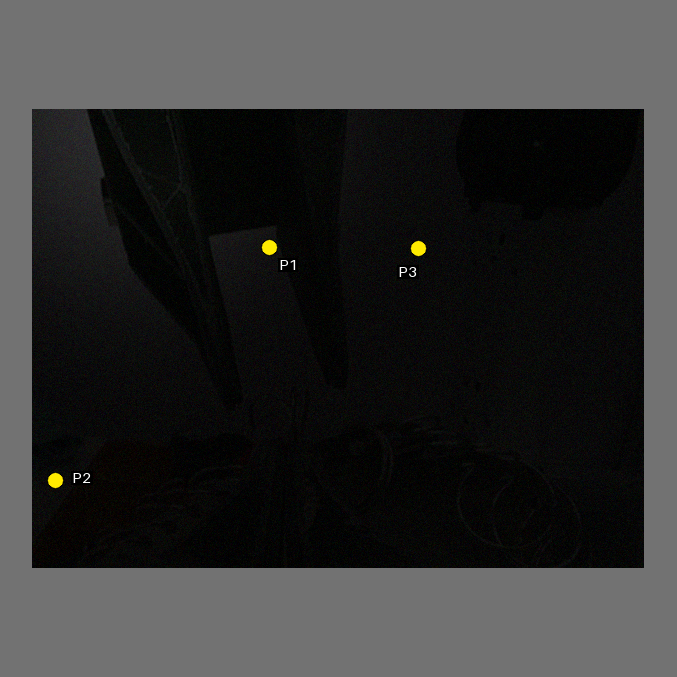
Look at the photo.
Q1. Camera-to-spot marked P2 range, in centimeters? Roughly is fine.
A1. About 65 cm

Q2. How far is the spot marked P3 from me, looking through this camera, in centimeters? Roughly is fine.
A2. About 75 cm

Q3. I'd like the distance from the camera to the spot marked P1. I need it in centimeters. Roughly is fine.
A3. About 75 cm

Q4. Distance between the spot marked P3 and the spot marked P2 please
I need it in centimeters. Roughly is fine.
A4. About 51 cm

